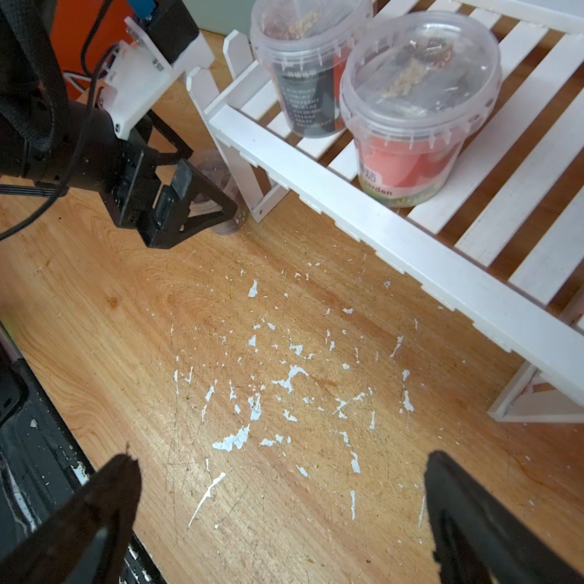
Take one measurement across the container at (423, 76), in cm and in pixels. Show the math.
Real span ≈ 6.6 cm
Edge pixels: (349, 58), (466, 136)
Apparent span = √((466 − 349)² + (136 − 58)²) = 141 px
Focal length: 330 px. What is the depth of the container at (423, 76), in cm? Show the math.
Depth = focal length × real span / apparent span = 330 × 6.6 / 141 = 15.4 cm
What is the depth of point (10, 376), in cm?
37.9
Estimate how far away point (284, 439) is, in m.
0.291
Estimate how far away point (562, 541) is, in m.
0.225
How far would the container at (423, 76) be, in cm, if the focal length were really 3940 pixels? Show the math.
Depth = focal length × real span / apparent span = 3940 × 6.6 / 141 = 184.4 cm
